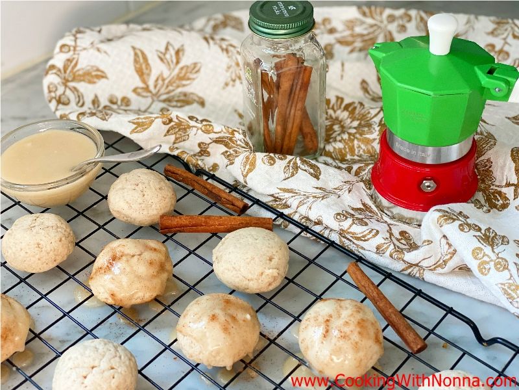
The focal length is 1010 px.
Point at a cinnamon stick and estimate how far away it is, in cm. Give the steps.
Location: (211, 223)
Edges: (160, 224), (272, 223)
Size in pixels = √((272 - 160)² + (224 - 223)²) = 112 px
Physical size ≈ 6.9 cm
Distance from the camera = focal length × physical size / size in pixels = 1010 × 6.9 / 112 = 62.2 cm
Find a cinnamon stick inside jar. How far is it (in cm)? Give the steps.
Location: (287, 107)
Edges: (286, 55), (289, 154)
Size in pixels = √((289 - 286)² + (154 - 55)²) = 99 px
Physical size ≈ 6.6 cm
Distance from the camera = focal length × physical size / size in pixels = 1010 × 6.6 / 99 = 67.3 cm
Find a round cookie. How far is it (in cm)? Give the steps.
Location: (340, 338)
Edges: (301, 322), (381, 353)
Size in pixels = √((381 - 301)² + (353 - 322)²) = 86 px
Physical size ≈ 4.7 cm
Distance from the camera = focal length × physical size / size in pixels = 1010 × 4.7 / 86 = 55.2 cm
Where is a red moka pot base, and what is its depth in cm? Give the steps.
Location: (414, 174)
Edges: (371, 177), (476, 182)
Size in pixels = √((476 - 371)² + (182 - 177)²) = 105 px
Physical size ≈ 6.5 cm
Distance from the camera = focal length × physical size / size in pixels = 1010 × 6.5 / 105 = 62.5 cm
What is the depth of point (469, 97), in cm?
56.7
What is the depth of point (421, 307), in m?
0.59
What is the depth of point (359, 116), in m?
0.72
